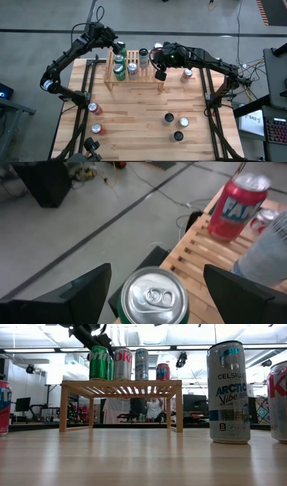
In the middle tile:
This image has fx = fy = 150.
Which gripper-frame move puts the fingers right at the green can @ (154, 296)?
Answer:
0.3 centimeters left, then 2.5 centimeters down, then 0.0 centimeters back.
